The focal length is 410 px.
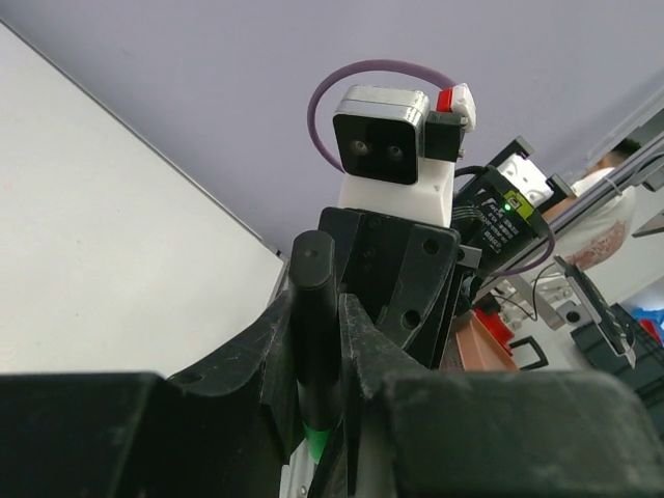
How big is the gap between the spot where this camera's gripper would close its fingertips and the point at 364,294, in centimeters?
6.0

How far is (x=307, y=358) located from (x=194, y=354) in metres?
0.389

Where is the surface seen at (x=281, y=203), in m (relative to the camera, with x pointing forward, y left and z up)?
(0.794, 0.104, 0.099)

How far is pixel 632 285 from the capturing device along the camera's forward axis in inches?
93.55

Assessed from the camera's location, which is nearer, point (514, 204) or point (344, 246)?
point (344, 246)

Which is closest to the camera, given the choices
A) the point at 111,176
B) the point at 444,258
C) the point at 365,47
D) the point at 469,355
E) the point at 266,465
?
the point at 266,465

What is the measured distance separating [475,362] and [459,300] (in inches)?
21.00

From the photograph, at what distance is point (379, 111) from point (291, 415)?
0.448 ft

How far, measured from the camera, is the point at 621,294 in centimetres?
240.5

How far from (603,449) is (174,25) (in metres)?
0.809

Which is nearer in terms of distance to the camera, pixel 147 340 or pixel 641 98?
pixel 147 340

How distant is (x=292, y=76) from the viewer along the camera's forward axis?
69.5cm

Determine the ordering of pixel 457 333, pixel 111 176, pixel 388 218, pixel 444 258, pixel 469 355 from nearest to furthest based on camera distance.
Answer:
pixel 444 258 < pixel 388 218 < pixel 111 176 < pixel 469 355 < pixel 457 333

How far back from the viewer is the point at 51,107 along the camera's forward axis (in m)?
0.573

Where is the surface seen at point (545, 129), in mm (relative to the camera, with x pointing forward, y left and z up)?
(706, -369, 220)

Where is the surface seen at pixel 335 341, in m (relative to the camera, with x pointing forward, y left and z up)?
(0.119, 0.000, -0.025)

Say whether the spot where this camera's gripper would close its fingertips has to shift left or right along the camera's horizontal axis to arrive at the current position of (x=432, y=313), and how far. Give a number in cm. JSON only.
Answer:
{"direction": "right", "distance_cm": 5.0}

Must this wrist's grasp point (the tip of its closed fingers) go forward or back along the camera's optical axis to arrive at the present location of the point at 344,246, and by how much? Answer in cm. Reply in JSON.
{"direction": "forward", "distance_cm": 4.4}

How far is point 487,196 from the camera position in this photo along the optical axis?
0.252m

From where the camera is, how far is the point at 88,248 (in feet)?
1.494

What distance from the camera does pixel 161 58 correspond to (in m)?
0.695

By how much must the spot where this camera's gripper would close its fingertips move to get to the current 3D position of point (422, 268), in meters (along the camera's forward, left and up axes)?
(0.030, -0.045, 0.010)

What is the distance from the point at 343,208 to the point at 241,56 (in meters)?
0.590

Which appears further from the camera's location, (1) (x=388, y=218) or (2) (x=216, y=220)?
(2) (x=216, y=220)

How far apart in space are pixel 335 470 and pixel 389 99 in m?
0.158

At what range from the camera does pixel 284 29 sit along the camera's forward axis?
665mm

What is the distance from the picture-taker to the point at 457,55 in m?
0.663
